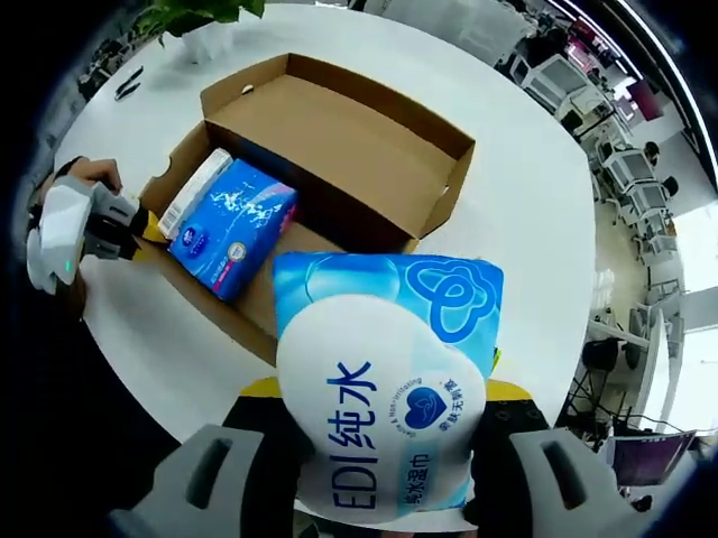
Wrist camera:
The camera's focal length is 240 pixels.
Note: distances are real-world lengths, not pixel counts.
Checking: how far is the spot at (316, 371) from the spot at (330, 397)? That's roughly 10 mm.
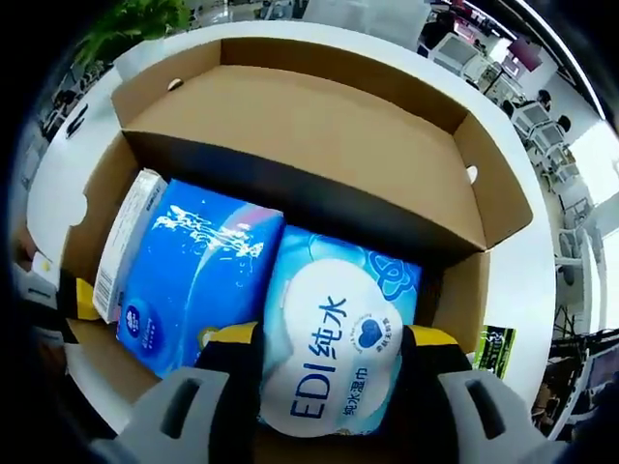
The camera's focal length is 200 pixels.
Checking: how far is the spot at (406, 329) from the spot at (327, 131)? That's roughly 126 mm.
